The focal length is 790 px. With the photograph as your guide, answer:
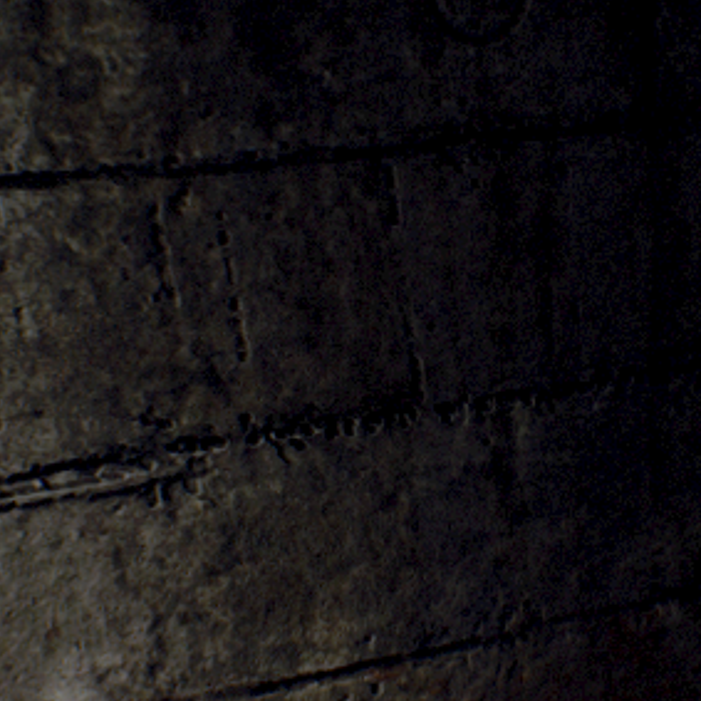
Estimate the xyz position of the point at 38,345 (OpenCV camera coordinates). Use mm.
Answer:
(-349, -9, 1023)

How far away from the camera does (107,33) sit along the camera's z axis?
3.02ft

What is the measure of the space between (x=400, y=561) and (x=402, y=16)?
2.24 feet

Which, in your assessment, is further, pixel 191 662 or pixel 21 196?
pixel 191 662

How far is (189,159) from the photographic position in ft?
3.18

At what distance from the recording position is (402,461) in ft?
3.43

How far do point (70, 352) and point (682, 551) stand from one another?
0.84 m

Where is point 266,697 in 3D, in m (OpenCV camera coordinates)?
(-0.10, 0.45, 1.10)

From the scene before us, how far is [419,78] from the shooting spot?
3.06 ft

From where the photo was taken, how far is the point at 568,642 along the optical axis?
109 cm

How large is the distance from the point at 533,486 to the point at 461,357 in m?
0.20

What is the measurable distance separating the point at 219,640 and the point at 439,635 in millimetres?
282

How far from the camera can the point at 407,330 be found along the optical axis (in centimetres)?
101

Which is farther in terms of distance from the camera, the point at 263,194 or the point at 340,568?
the point at 340,568

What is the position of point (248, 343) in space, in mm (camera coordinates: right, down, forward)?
(-114, -11, 1020)

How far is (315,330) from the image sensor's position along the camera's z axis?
3.33 feet

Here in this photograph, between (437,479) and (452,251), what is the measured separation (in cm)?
30

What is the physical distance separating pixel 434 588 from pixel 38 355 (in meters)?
0.57

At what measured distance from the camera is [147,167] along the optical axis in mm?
971

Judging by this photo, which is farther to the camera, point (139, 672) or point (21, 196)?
point (139, 672)

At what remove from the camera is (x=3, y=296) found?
1.01 metres
